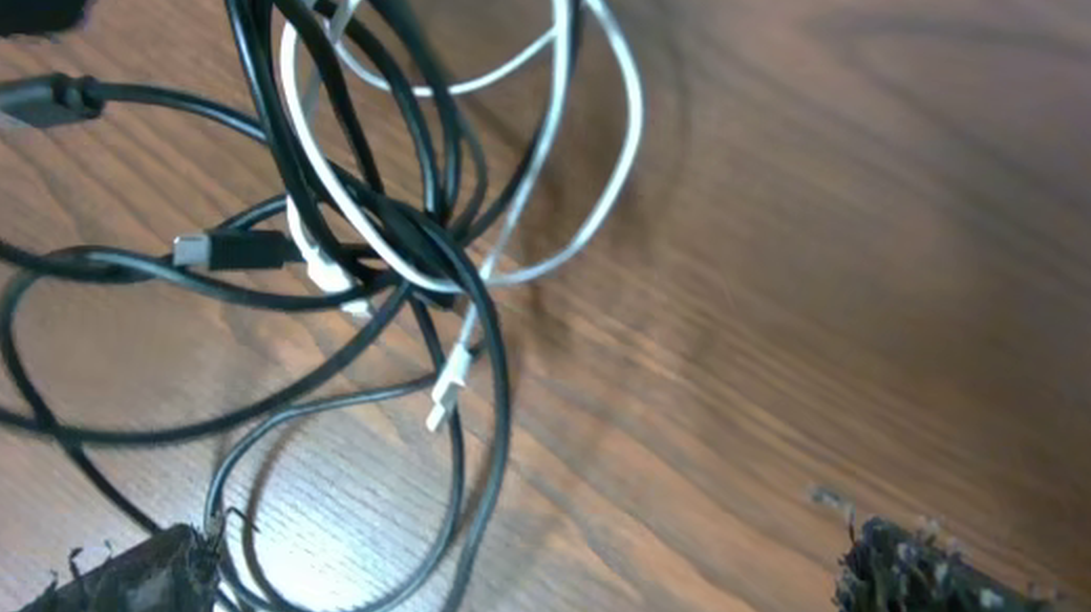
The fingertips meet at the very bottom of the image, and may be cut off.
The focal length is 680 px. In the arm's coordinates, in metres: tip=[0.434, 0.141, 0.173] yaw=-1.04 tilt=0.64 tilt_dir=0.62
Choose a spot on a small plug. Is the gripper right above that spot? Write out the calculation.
Small plug: at (47, 101)
Spot straight below the gripper: (545, 534)
Error right in the image ≈ -0.098 m
Error up in the image ≈ 0.094 m
Image right, in the arm's axes = (cos(yaw), sin(yaw)) = (cos(-1.04), sin(-1.04)) = (0.506, -0.862)
Image up, in the arm's axes = (-sin(yaw), cos(yaw)) = (0.862, 0.506)
Move = error right * image right + error up * image up = -0.098 * (0.506, -0.862) + 0.094 * (0.862, 0.506) = (0.031, 0.132) m
Target = tip + move = (0.434, 0.141) + (0.031, 0.132) = (0.465, 0.273) m
Distance to move = sqrt(0.031^2 + 0.132^2) = 0.136 m
Lined up (within 0.02 m)? 0.136 >= 0.02, so no
